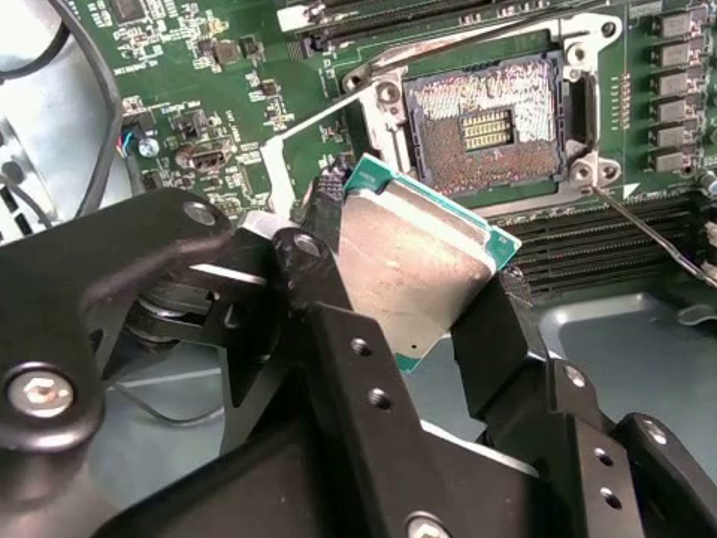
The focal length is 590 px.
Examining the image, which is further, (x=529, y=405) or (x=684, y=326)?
(x=684, y=326)

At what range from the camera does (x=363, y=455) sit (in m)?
0.07

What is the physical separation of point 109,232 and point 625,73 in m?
0.20

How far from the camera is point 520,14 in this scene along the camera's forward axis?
0.688 feet

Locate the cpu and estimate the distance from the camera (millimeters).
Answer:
(420, 262), 143 millimeters

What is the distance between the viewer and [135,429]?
272 millimetres

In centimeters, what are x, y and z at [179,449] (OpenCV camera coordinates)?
(-7.7, 7.8, 25.4)

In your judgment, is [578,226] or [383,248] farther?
[578,226]

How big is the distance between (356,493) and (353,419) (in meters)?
0.01

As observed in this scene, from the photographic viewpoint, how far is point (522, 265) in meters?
0.26

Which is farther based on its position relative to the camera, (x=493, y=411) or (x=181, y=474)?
(x=181, y=474)

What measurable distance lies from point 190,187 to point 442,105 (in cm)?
10.9

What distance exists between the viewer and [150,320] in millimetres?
108

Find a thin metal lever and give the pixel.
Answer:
(659, 241)

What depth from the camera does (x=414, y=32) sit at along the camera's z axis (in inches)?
8.43

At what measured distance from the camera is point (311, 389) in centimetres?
8.5

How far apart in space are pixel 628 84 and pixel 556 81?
0.093 ft

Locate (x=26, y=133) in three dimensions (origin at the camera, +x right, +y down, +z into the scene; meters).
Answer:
(-0.140, -0.057, 0.252)

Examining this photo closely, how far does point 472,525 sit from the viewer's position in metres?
0.07
